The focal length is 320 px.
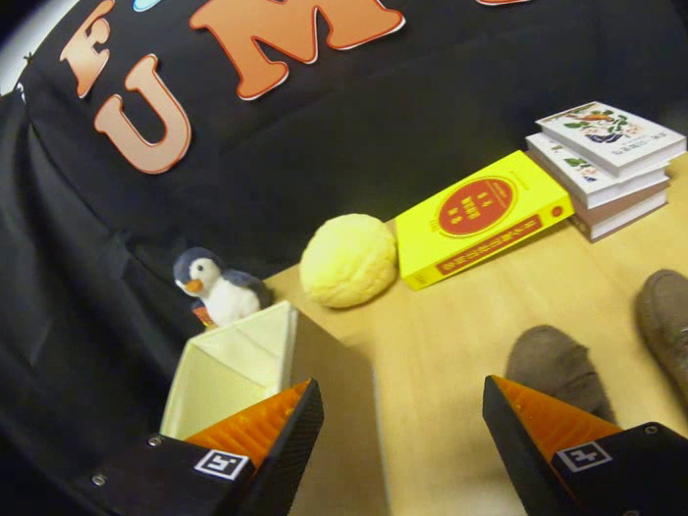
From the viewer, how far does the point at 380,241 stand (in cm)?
47.0

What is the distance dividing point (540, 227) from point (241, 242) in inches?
28.38

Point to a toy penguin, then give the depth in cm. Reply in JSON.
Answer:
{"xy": [217, 284], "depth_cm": 59.2}

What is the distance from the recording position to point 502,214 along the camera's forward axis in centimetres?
40.0

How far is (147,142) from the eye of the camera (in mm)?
648

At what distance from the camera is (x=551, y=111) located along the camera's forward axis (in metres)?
0.511

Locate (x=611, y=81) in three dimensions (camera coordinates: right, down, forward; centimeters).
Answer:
(58.0, -47.0, 42.6)

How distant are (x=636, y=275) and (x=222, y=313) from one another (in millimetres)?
687

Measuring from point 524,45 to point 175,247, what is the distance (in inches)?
43.03

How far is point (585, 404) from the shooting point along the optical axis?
0.592 feet

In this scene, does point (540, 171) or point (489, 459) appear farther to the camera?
point (540, 171)

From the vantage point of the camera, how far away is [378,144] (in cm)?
62.1

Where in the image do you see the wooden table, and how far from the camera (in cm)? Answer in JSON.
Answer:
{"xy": [450, 329], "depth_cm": 38.7}

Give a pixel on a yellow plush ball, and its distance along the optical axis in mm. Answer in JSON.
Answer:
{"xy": [349, 260], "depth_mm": 456}

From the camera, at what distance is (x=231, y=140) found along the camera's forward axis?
641mm

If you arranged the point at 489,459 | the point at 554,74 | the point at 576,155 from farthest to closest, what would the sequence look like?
the point at 554,74 → the point at 576,155 → the point at 489,459

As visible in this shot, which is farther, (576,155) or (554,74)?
(554,74)

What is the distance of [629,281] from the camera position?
0.889 feet

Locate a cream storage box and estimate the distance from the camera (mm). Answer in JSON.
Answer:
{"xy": [235, 367], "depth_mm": 423}

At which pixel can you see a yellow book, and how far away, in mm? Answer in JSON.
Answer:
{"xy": [480, 216], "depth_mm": 428}

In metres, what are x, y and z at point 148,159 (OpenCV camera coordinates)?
(-0.516, -0.279, 0.683)

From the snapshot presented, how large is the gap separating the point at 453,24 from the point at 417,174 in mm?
381
